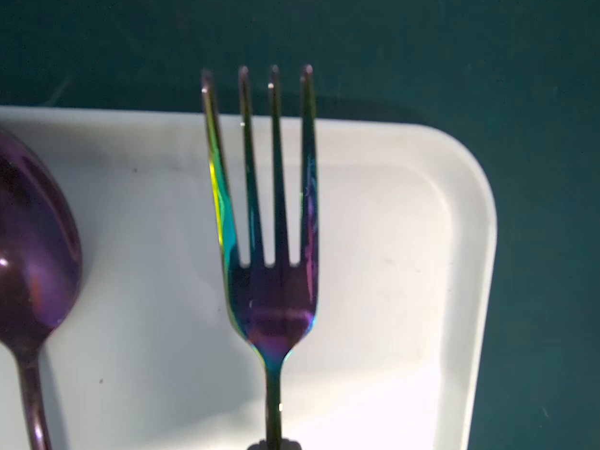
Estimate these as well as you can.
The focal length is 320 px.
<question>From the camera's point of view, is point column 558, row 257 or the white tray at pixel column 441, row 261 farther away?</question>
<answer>point column 558, row 257</answer>
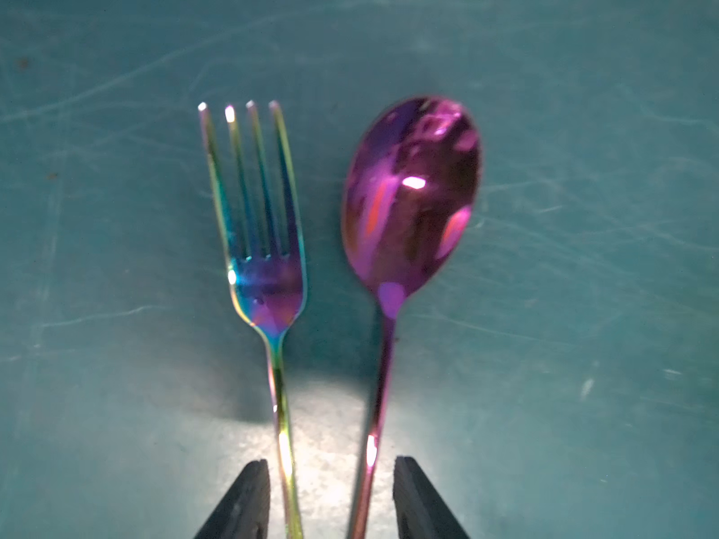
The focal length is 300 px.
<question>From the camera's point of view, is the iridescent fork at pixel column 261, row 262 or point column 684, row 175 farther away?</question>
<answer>point column 684, row 175</answer>
